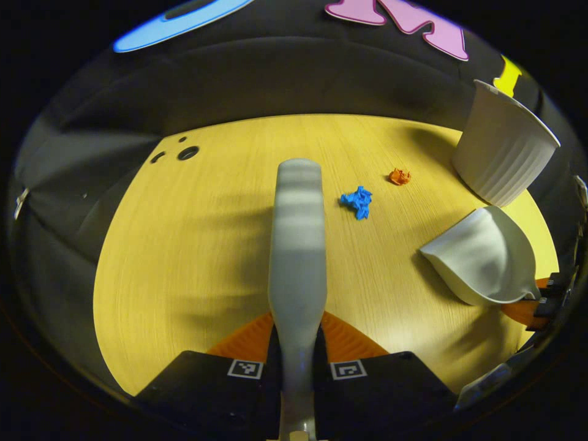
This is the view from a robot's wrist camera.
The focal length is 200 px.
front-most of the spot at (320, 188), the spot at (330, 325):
the spot at (330, 325)
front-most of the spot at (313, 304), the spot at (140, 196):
the spot at (313, 304)
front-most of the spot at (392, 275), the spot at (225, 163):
the spot at (392, 275)
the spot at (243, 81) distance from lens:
292 mm
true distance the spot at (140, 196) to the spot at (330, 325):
406 mm
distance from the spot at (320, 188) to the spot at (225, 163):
262 mm
